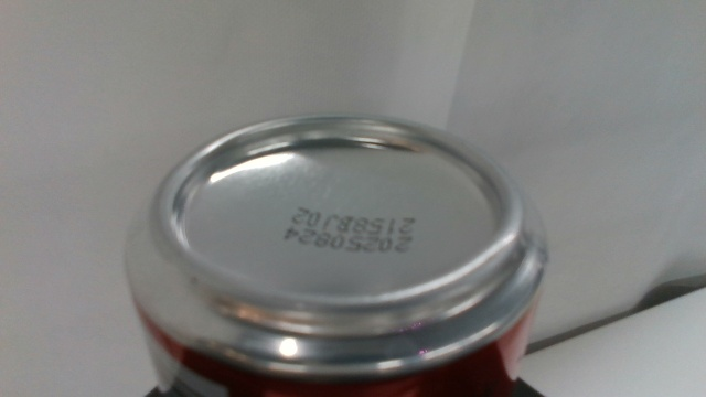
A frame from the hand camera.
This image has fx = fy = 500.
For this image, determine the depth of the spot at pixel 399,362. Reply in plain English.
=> 167mm.
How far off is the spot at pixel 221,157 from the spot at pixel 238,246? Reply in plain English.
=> 43mm or so.
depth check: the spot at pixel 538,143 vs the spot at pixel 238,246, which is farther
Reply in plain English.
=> My answer is the spot at pixel 538,143.
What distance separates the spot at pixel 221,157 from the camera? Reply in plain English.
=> 210mm.
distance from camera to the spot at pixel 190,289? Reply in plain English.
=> 176mm from the camera.
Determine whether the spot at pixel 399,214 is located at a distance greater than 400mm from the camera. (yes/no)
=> No
